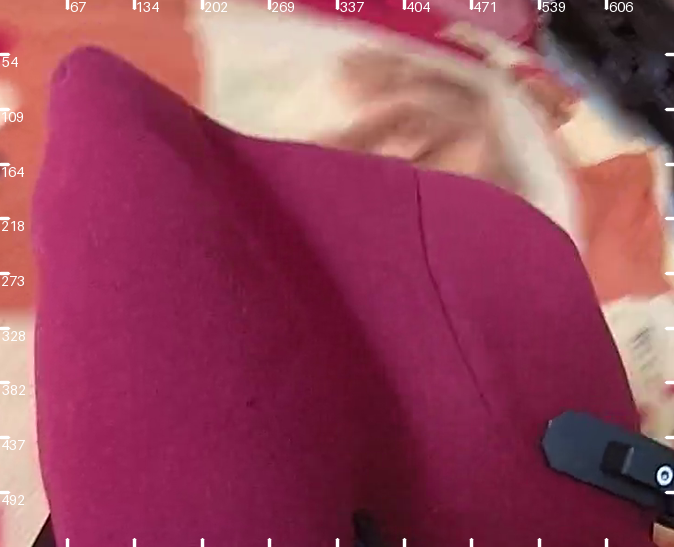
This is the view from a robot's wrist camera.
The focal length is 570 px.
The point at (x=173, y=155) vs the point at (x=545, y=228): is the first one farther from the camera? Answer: no
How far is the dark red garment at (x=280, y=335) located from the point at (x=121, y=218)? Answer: roughly 4.6 cm
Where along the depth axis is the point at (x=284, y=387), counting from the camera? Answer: roughly 11.2 cm
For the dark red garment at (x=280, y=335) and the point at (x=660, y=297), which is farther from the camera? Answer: the point at (x=660, y=297)
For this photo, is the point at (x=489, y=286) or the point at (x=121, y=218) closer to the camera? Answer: the point at (x=121, y=218)
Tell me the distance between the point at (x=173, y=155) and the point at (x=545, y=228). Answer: roughly 13.4 cm
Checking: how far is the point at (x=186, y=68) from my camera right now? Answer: roughly 30.1 cm
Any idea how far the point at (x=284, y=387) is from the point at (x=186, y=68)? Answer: roughly 24.6 cm
